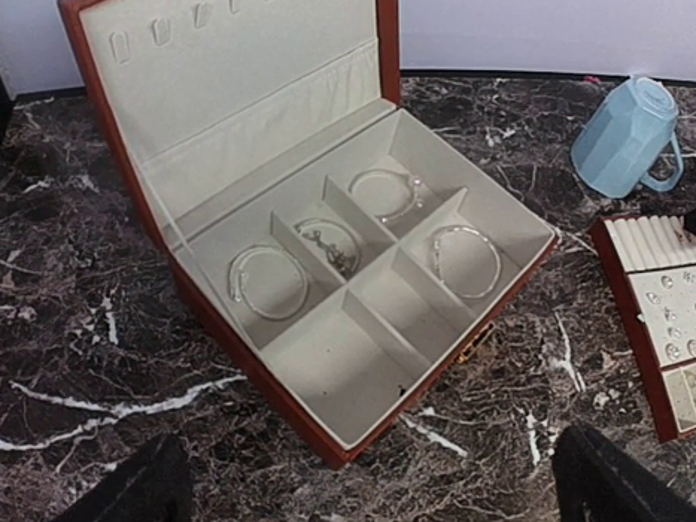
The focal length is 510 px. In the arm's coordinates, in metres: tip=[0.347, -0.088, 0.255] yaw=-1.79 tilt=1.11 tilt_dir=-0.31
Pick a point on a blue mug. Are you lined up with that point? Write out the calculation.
Blue mug: at (622, 140)
Spot straight below the gripper: (306, 517)
Offset right in the picture: about 0.275 m
Offset up in the picture: about 0.299 m
Picture right, in the arm's axes = (cos(yaw), sin(yaw)) = (cos(-1.79), sin(-1.79)) = (-0.217, -0.976)
Picture up, in the arm's axes = (-sin(yaw), cos(yaw)) = (0.976, -0.217)
Move = offset right * picture right + offset up * picture up = 0.275 * (-0.217, -0.976) + 0.299 * (0.976, -0.217) = (0.232, -0.333) m
New position = tip + move = (0.347, -0.088) + (0.232, -0.333) = (0.579, -0.421) m
Length of the move = sqrt(0.232^2 + (-0.333)^2) = 0.406 m
Lined up (within 0.02 m)? 0.406 >= 0.02, so no
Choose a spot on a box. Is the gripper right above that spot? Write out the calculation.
Box: at (258, 29)
Spot straight below the gripper: (306, 517)
Offset right in the picture: about -0.056 m
Offset up in the picture: about 0.260 m
Picture right, in the arm's axes = (cos(yaw), sin(yaw)) = (cos(-1.79), sin(-1.79)) = (-0.217, -0.976)
Picture up, in the arm's axes = (-sin(yaw), cos(yaw)) = (0.976, -0.217)
Move = offset right * picture right + offset up * picture up = -0.056 * (-0.217, -0.976) + 0.260 * (0.976, -0.217) = (0.266, -0.002) m
New position = tip + move = (0.347, -0.088) + (0.266, -0.002) = (0.613, -0.090) m
Length of the move = sqrt(0.266^2 + (-0.002)^2) = 0.266 m
Lined up (within 0.02 m)? 0.266 >= 0.02, so no
